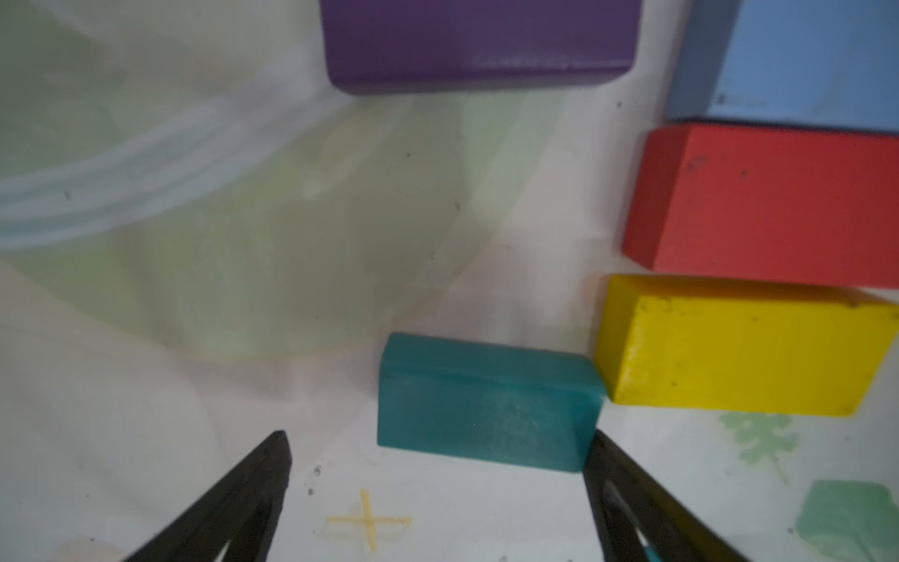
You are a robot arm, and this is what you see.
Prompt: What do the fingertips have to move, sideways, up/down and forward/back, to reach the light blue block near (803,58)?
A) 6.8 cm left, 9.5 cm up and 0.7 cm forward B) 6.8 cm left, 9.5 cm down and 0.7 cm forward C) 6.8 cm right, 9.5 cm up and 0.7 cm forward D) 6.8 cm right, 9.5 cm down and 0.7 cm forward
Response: C

